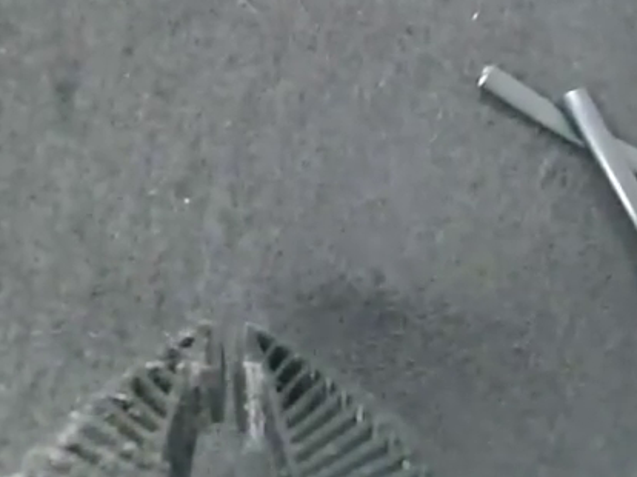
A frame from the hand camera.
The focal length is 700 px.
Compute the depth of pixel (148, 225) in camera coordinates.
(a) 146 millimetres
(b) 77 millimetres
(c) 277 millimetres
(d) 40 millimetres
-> a
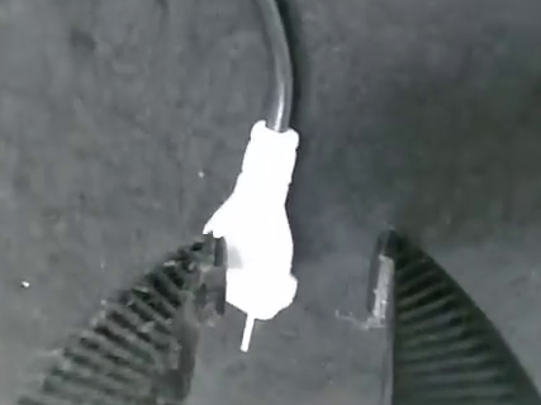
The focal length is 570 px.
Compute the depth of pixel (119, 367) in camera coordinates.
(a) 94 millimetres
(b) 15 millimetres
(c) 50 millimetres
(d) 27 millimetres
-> a
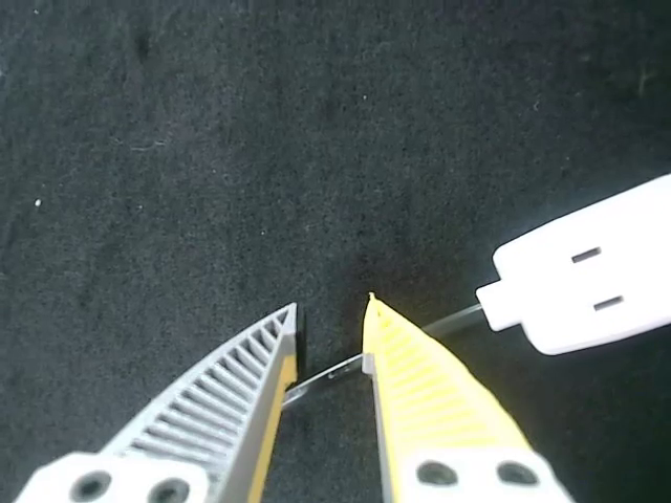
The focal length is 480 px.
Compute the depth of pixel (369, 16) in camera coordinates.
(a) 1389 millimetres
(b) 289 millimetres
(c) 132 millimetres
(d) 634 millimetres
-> c
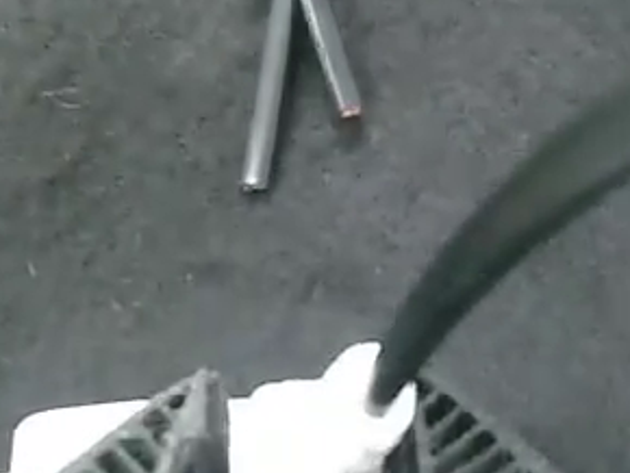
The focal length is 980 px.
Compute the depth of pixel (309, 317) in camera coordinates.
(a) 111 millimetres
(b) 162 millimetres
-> b
